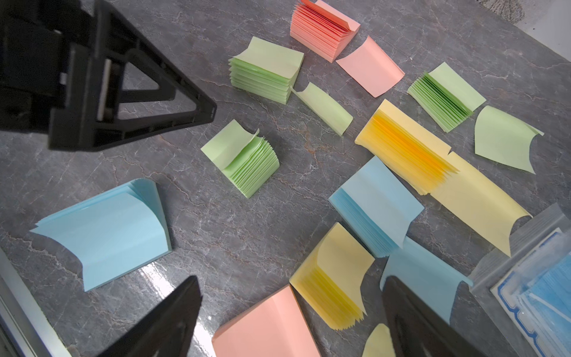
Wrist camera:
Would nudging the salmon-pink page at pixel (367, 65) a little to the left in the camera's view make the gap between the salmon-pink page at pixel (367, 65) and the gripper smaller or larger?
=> Smaller
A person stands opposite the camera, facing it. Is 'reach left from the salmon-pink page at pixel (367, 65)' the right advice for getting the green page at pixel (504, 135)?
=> Yes
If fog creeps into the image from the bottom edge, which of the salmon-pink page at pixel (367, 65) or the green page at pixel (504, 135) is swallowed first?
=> The green page
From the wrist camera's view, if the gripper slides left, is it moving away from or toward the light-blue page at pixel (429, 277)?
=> Away from
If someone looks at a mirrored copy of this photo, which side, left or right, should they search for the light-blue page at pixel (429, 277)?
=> Left
